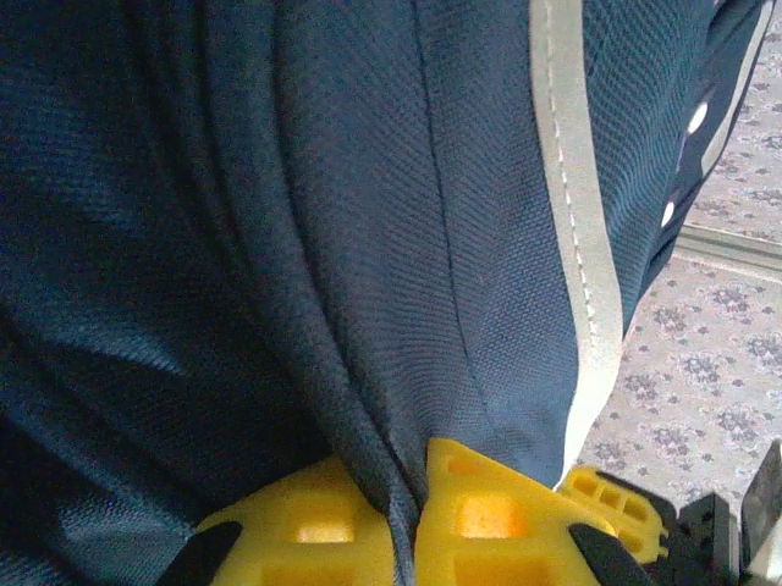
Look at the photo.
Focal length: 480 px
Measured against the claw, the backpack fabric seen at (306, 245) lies left.
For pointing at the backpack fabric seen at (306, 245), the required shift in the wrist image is up.
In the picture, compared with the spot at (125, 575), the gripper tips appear higher.
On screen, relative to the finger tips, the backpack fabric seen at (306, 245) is higher.
